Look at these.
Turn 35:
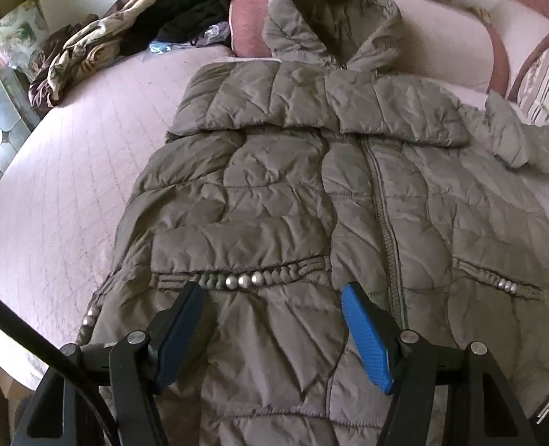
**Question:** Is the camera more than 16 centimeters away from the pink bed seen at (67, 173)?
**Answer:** Yes.

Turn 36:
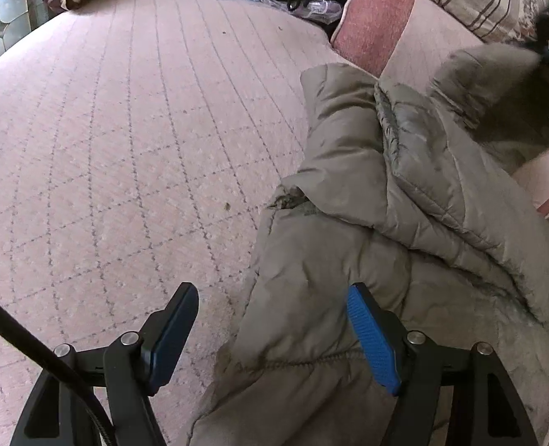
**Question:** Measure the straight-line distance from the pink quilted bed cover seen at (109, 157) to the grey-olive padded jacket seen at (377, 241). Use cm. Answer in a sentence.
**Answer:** A string stretched from the pink quilted bed cover seen at (109, 157) to the grey-olive padded jacket seen at (377, 241) would measure 19.3 centimeters.

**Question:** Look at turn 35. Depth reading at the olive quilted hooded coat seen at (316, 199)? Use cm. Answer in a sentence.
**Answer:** In camera coordinates, the olive quilted hooded coat seen at (316, 199) has a depth of 22.8 centimeters.

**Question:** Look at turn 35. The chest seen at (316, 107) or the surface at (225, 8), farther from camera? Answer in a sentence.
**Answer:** Between the chest seen at (316, 107) and the surface at (225, 8), the more distant from the lens is the surface at (225, 8).

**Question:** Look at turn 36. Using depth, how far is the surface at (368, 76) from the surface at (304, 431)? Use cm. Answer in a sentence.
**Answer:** The surface at (304, 431) lies at a distance from the surface at (368, 76) of about 27.5 centimeters.

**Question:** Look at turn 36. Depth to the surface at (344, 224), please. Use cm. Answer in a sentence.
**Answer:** Along the camera's viewing axis, the surface at (344, 224) is 14.8 centimeters out.

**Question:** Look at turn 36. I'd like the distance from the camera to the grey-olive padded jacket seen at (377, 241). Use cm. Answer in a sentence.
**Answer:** The camera is separated from the grey-olive padded jacket seen at (377, 241) by 15.0 centimeters.

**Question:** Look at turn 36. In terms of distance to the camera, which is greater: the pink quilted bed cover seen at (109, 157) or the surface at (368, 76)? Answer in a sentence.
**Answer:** Between the pink quilted bed cover seen at (109, 157) and the surface at (368, 76), the one lying at greater depth is the surface at (368, 76).

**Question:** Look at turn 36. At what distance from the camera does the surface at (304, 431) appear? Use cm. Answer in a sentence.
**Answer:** The z-distance from the camera to the surface at (304, 431) is 8.6 centimeters.

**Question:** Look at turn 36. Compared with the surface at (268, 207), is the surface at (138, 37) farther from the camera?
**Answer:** Yes.

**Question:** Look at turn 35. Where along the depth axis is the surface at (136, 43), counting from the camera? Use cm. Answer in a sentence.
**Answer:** The camera sees the surface at (136, 43) at a depth of 53.1 centimeters.

